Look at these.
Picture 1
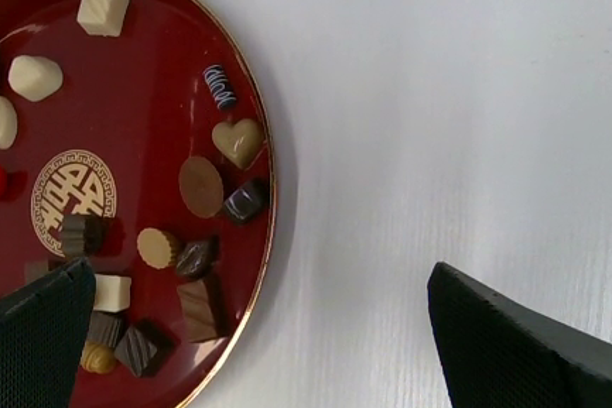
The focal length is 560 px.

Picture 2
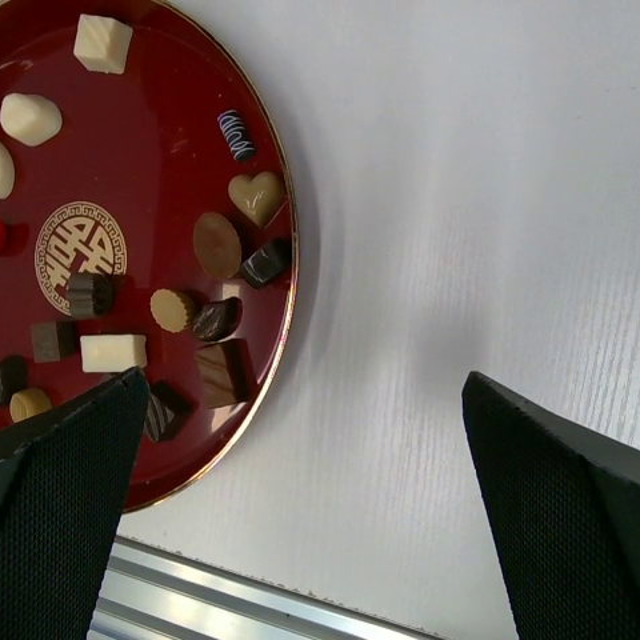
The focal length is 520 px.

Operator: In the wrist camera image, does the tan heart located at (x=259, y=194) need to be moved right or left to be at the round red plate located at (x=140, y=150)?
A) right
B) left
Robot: B)
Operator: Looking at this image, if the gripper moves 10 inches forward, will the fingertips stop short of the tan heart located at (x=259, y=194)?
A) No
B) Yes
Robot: A)
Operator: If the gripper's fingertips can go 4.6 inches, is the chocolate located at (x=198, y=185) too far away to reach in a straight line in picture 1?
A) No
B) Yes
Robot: B)
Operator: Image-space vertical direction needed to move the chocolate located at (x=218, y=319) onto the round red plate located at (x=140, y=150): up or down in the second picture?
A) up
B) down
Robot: A)
